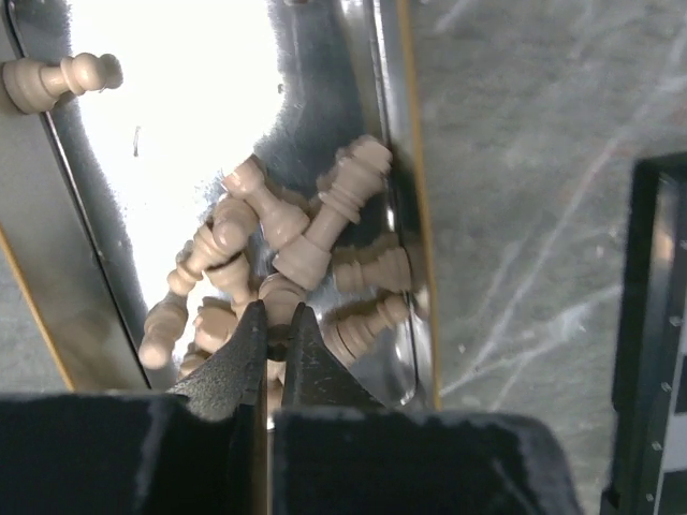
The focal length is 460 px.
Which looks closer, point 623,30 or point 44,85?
point 44,85

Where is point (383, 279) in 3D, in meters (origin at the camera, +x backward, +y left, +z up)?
(-0.175, -0.015, -0.008)

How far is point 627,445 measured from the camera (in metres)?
0.218

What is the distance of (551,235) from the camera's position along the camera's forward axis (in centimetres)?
18.9

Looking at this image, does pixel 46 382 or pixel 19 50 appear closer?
pixel 19 50

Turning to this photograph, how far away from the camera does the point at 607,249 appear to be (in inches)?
7.63

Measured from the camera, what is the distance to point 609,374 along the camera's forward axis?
21.7 centimetres

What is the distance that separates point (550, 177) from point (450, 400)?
105 millimetres

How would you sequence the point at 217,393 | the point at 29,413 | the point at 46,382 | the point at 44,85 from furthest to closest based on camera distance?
the point at 46,382 → the point at 44,85 → the point at 217,393 → the point at 29,413

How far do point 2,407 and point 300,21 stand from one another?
14.7 centimetres

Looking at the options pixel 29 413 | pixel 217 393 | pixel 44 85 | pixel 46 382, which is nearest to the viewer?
pixel 29 413

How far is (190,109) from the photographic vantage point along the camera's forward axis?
15.6 centimetres

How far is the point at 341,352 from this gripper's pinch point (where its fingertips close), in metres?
0.041

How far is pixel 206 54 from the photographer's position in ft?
0.492

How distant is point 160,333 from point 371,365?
3.52 inches

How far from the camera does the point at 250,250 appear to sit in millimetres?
175

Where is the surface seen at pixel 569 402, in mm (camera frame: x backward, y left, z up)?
(-222, -104, -67)

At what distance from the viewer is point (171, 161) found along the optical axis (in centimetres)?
16.1

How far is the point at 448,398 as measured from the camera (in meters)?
0.214

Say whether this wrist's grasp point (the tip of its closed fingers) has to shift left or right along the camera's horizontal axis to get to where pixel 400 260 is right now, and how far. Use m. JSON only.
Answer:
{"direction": "right", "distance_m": 0.040}

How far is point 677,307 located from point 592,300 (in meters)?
0.028

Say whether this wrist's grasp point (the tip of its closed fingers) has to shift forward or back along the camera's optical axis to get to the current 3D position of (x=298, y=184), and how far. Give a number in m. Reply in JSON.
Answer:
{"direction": "forward", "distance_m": 0.021}

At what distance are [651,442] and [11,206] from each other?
26.3 cm

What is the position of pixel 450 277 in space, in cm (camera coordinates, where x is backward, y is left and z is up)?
(-19.1, -4.3, -0.8)

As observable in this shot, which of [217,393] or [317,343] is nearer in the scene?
[217,393]

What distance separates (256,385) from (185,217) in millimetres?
105

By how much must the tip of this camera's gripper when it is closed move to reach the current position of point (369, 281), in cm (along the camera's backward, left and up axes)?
(-2.6, -2.8, 0.9)
